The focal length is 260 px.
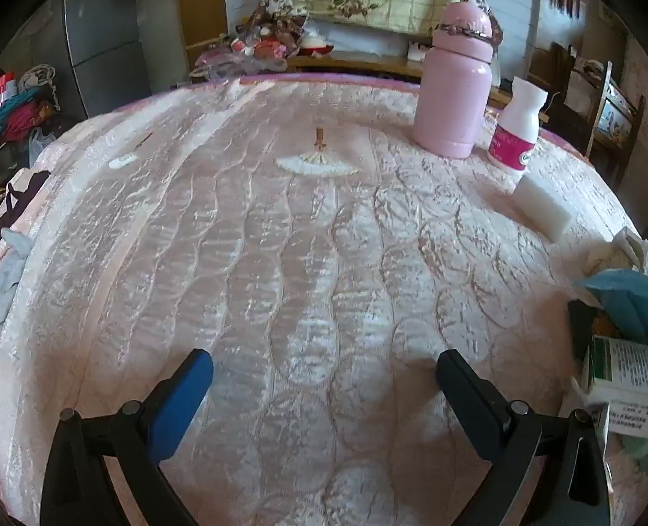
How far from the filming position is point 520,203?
0.17 m

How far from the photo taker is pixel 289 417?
95 millimetres

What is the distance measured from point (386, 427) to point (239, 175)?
0.662 feet

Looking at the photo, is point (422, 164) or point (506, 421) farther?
point (422, 164)

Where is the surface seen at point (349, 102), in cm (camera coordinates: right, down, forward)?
(3.7, -23.2, 32.6)

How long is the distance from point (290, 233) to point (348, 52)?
144.2cm

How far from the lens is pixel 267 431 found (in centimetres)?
9.1

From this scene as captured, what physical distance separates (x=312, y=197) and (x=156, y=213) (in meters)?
0.12

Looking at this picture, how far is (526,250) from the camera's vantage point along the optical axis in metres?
0.15

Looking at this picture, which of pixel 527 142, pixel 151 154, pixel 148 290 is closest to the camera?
pixel 148 290

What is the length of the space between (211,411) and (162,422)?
0.04m

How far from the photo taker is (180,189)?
0.635ft

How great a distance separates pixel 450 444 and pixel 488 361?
4.7 centimetres

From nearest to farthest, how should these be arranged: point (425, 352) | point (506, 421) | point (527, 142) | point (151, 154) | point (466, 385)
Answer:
point (506, 421), point (466, 385), point (425, 352), point (527, 142), point (151, 154)

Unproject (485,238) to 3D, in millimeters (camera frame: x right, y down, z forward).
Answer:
(112, -19, 157)

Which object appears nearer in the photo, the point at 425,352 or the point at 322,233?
the point at 425,352

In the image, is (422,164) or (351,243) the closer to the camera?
(351,243)

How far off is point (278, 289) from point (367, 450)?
88mm

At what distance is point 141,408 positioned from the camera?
58 mm

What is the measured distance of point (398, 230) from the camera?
0.16 meters

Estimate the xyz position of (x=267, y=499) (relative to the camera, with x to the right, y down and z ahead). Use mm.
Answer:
(-23, 94, 71)

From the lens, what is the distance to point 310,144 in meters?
0.23

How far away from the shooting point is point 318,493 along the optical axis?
0.07 meters
